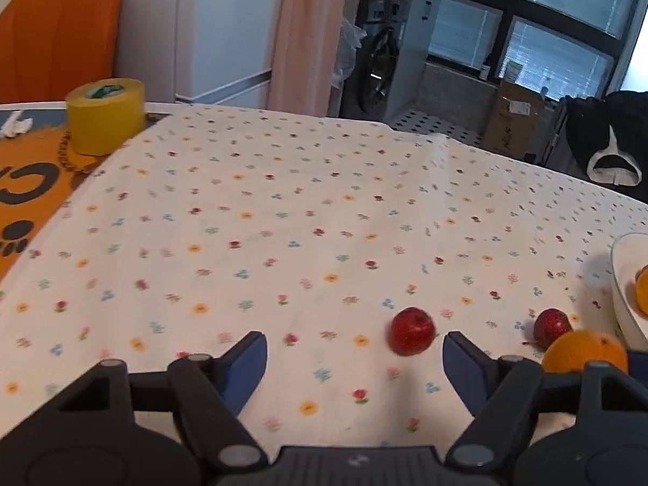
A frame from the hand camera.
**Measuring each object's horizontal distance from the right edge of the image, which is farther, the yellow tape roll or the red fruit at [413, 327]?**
The yellow tape roll.

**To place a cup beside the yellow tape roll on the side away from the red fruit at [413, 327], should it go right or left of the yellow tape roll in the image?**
Left.

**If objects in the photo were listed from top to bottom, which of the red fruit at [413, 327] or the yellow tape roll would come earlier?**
The yellow tape roll.

